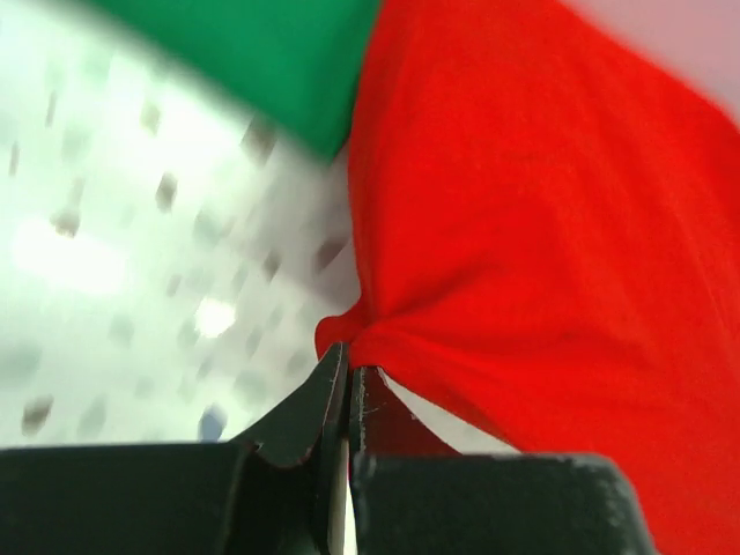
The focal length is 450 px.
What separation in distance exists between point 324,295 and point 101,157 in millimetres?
133

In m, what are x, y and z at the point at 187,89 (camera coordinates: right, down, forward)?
(-0.102, -0.103, 0.239)

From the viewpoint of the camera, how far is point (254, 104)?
9.44 inches

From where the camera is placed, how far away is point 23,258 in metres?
0.197

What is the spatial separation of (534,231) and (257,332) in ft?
0.555

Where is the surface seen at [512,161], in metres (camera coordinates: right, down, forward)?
(0.082, -0.072, 0.271)

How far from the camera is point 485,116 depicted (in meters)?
0.271

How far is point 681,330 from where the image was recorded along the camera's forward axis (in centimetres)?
28.2

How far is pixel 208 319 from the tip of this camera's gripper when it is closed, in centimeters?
11.5

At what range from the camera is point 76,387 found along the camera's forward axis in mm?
201

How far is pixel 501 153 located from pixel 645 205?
112mm

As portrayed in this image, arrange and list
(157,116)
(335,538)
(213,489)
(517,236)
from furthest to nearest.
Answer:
(517,236)
(157,116)
(335,538)
(213,489)

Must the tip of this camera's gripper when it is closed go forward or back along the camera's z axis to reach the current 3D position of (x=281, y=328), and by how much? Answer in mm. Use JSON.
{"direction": "forward", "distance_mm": 102}

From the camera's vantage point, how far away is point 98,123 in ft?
0.712

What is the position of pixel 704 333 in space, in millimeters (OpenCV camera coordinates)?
(210, 34, 285)

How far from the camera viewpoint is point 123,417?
0.685 feet

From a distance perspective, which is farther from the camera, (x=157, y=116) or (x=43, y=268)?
(x=157, y=116)

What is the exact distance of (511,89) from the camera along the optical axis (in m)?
0.281

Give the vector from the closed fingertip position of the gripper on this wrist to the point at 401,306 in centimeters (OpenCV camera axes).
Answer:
(2.0, -1.2, 7.2)

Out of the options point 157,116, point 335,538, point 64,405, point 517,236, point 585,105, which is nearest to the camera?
point 335,538

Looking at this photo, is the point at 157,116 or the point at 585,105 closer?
the point at 157,116

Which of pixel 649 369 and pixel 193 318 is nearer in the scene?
pixel 193 318

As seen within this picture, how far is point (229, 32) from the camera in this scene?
225 mm

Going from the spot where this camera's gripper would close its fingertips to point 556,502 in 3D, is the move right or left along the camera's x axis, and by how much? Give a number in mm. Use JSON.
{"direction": "right", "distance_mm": 21}

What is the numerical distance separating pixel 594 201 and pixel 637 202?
0.035 metres

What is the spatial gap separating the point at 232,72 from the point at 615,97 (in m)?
0.254

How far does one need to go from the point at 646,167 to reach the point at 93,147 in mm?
334
